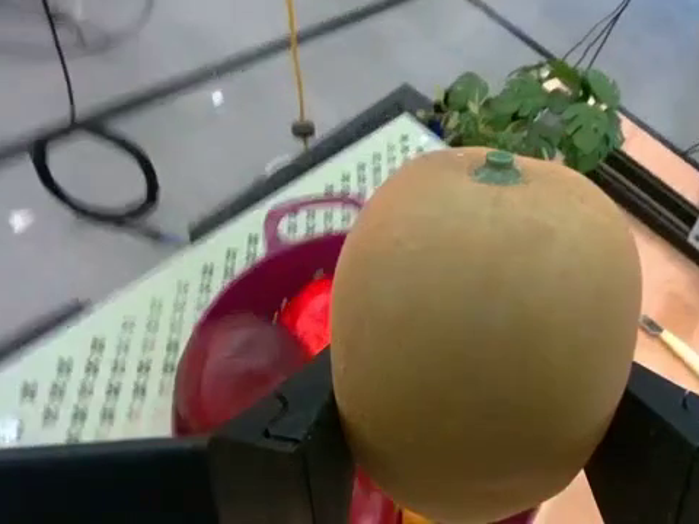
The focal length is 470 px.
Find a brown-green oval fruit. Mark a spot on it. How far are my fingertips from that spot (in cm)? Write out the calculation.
Where the fingertips would meet: at (463, 348), depth ≈ 11.0 cm
Brown-green oval fruit: at (487, 291), depth ≈ 6.3 cm
Forward = object depth − fingertip depth = 6.3 − 11.0 = -4.7 cm
Right of the fingertips ≈ -0.1 cm
Down from the fingertips ≈ -1.6 cm
Distance = √(forward² + right² + down²) = √((-4.7)² + (-0.1)² + (-1.6)²) = 5.0 cm
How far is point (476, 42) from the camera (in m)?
2.283
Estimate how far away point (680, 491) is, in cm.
6.1
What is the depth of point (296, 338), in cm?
16.8
